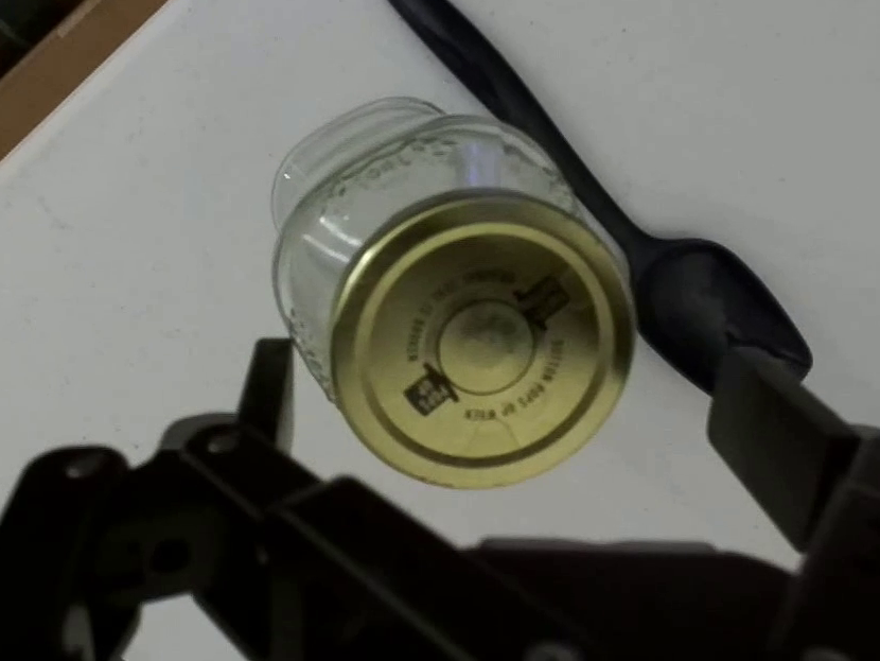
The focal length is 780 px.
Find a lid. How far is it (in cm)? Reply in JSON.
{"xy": [481, 341], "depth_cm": 16.5}
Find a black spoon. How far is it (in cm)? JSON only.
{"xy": [708, 309], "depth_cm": 33.0}
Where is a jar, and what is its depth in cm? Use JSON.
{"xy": [449, 280], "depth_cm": 16.2}
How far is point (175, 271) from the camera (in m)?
0.332
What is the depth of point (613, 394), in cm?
17.0
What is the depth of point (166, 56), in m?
0.308
